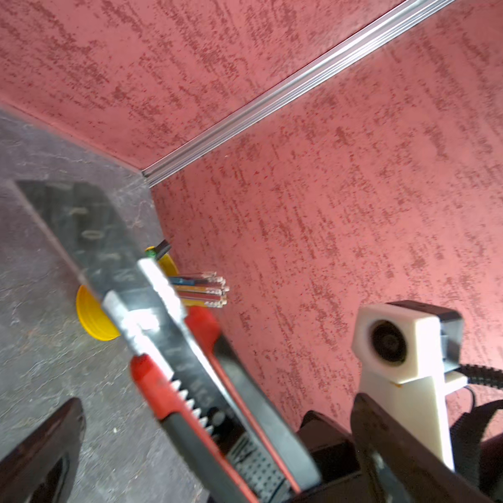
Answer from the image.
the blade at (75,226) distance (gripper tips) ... 70 mm
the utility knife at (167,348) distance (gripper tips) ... 29 mm
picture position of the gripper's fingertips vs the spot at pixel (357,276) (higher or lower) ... lower
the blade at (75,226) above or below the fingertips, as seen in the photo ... above
